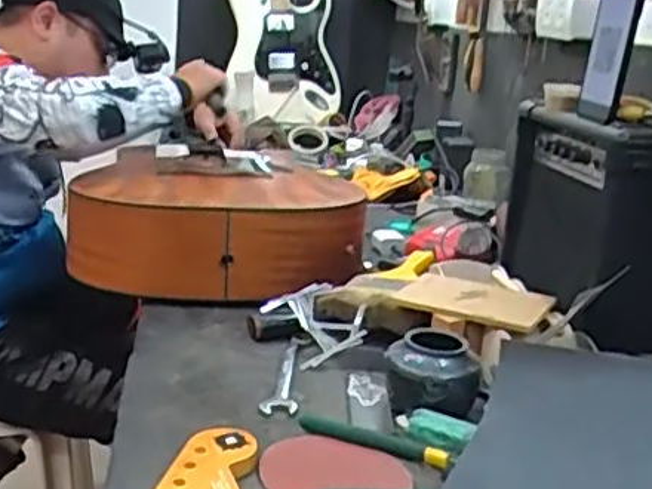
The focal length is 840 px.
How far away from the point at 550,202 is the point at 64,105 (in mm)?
621

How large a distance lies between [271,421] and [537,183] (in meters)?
0.45

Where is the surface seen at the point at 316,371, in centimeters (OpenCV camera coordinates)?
(-1.0, 12.8, 85.8)

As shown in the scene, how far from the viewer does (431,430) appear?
0.73 m

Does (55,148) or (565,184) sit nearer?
(565,184)

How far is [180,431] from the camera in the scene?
712 millimetres

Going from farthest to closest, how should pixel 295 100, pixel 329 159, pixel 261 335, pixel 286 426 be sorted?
pixel 295 100 → pixel 329 159 → pixel 261 335 → pixel 286 426

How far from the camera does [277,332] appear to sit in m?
0.94

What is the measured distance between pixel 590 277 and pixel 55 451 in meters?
0.99

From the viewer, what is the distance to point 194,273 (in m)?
1.08

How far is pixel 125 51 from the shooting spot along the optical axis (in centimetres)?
139.4

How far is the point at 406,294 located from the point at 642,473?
0.37 meters

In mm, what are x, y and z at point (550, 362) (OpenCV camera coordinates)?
(176, 93, 680)

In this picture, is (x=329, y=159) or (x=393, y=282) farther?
(x=329, y=159)

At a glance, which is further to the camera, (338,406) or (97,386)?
(97,386)

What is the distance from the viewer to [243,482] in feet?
2.15

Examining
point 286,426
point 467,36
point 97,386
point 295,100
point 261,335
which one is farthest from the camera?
point 295,100

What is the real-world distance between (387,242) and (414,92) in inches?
27.87

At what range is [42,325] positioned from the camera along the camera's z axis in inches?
51.66

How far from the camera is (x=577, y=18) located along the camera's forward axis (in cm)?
114.8

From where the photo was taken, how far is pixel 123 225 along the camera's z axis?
3.292 ft

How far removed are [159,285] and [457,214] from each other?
50.9cm

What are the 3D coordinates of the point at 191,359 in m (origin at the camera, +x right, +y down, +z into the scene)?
(-0.139, 0.119, 0.872)
